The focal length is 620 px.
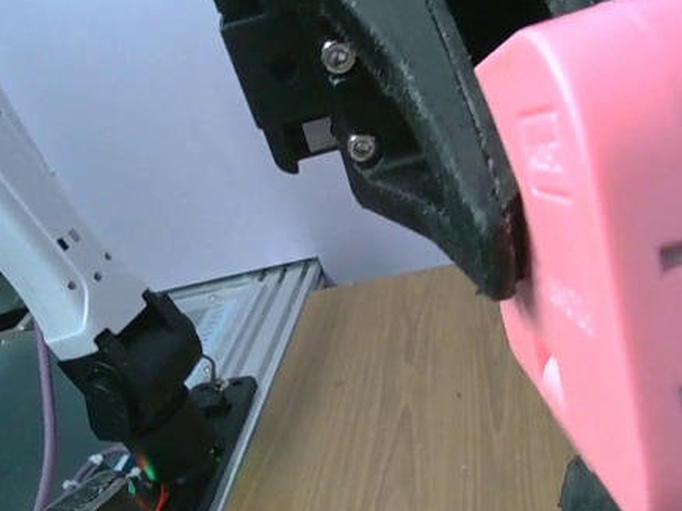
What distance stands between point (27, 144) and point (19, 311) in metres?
0.647

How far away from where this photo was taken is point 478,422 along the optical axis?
17.15 inches

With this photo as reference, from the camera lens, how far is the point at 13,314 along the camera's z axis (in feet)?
3.079

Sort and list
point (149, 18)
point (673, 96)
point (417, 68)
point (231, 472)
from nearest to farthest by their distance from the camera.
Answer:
1. point (673, 96)
2. point (417, 68)
3. point (231, 472)
4. point (149, 18)

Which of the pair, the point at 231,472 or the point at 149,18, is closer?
the point at 231,472

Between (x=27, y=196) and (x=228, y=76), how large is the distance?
1.058 ft

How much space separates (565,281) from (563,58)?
23mm

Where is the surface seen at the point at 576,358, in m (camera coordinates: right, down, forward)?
(0.026, 0.011, 0.067)

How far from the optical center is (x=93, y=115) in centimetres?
70.7

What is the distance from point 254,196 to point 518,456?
44.0 cm

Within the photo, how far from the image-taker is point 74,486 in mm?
518

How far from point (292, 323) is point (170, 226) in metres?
0.229

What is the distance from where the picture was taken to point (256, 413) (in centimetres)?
53.2

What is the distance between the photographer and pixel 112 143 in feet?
2.367

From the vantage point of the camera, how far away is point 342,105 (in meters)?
0.130

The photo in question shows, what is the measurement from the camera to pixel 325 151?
16.5cm

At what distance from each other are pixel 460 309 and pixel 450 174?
0.498 metres

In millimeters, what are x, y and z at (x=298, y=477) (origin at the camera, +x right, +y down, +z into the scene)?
(-32, 165, 448)

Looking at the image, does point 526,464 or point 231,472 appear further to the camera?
point 231,472

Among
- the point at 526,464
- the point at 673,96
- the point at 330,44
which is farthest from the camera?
the point at 526,464

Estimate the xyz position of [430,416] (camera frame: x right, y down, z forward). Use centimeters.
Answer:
(6.8, 12.2, 45.9)

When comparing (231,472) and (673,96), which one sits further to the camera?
(231,472)

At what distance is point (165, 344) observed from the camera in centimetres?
43.1
